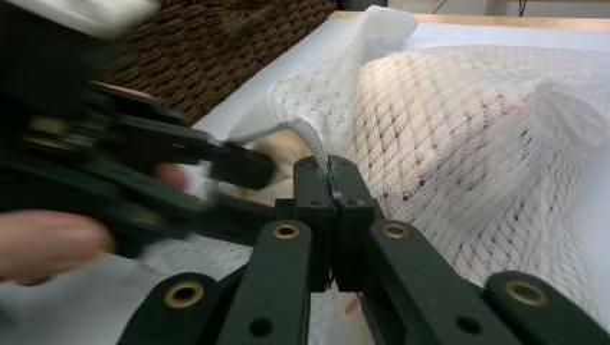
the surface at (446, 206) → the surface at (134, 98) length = 17.5 centimeters
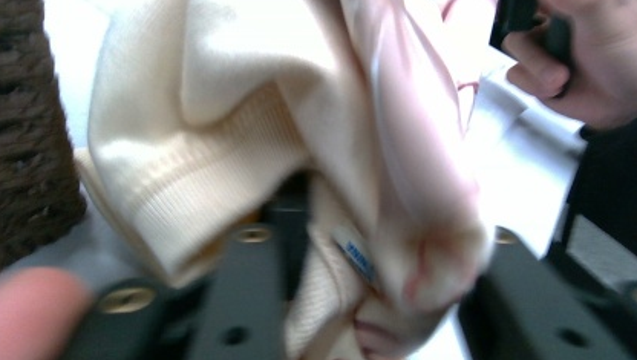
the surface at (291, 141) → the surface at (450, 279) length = 4.7 centimeters
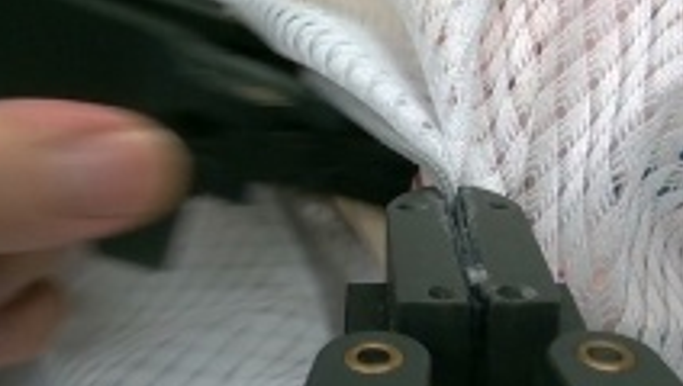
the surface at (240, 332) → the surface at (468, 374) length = 12.5 centimeters
